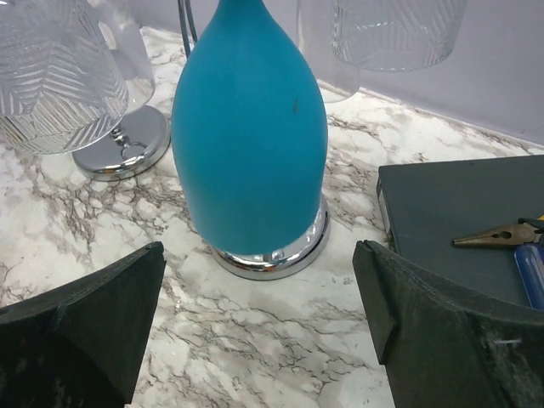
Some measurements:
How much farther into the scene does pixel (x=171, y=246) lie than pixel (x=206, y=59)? 27.8 cm.
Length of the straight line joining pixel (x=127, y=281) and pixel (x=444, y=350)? 9.6 cm.
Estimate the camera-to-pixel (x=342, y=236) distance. 37.9 cm.
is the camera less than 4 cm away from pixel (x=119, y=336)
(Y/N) N.
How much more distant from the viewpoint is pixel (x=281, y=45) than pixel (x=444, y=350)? 4.5 cm.
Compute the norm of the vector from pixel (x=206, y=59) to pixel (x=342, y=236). 29.3 cm.
